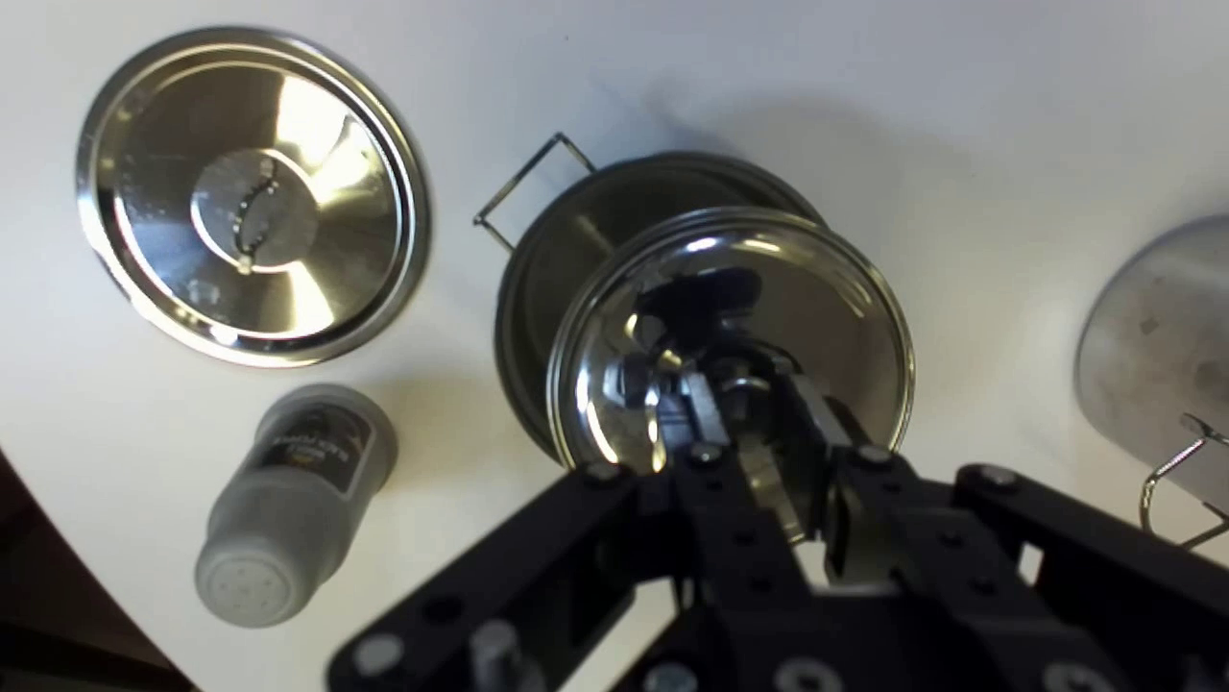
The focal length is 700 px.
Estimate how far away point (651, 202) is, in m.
0.192
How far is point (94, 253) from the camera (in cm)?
21.0
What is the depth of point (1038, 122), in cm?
21.8
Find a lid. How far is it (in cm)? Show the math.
Pixel: (253, 193)
Edge pixels: (120, 285), (386, 108)
Size in pixels = √((386 − 120)² + (285 − 108)²) = 320 px
Physical size ≈ 9.8 cm
Depth = focal length × physical size ÷ size in pixels = 700 × 9.8 ÷ 320 = 21.4 cm
